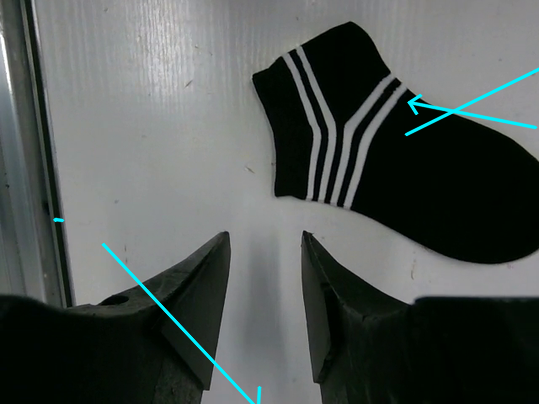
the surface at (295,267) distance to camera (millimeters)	209
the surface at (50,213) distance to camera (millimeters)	191
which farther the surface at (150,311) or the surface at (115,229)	surface at (115,229)
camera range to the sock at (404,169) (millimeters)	199
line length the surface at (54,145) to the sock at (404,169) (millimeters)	203
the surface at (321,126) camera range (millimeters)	192
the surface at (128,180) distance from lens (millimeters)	192
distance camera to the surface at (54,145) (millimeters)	185
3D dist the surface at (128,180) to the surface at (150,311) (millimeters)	145
